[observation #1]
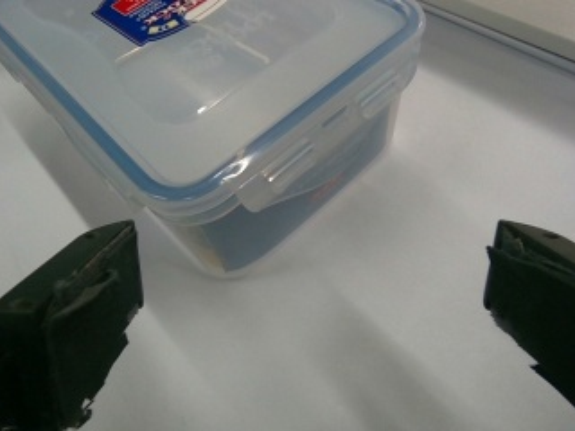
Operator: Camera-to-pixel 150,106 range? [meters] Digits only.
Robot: 0.134
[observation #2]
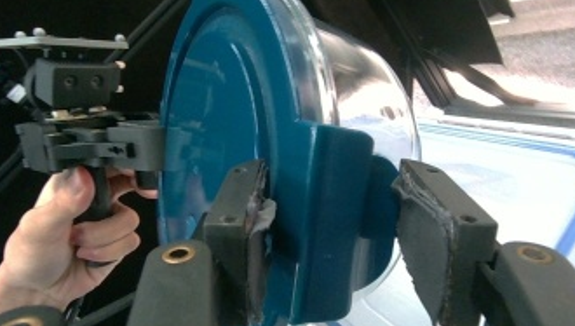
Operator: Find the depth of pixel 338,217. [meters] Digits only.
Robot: 0.087
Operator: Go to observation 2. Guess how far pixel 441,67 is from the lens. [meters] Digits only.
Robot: 1.523
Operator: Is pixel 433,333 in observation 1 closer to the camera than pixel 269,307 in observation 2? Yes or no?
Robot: No.
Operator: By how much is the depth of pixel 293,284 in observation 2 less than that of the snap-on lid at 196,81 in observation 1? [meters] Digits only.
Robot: 0.050
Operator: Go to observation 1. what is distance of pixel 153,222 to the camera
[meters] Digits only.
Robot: 0.191
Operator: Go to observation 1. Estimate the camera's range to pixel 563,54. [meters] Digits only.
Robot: 0.209
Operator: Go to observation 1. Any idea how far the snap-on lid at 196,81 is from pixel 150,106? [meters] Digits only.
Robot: 0.019
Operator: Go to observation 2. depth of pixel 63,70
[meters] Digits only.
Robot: 0.251
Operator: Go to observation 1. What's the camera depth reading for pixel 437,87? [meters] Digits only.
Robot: 0.219
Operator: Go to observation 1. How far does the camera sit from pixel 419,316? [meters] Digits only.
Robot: 0.154
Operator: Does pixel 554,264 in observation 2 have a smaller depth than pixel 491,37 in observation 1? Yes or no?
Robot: Yes.
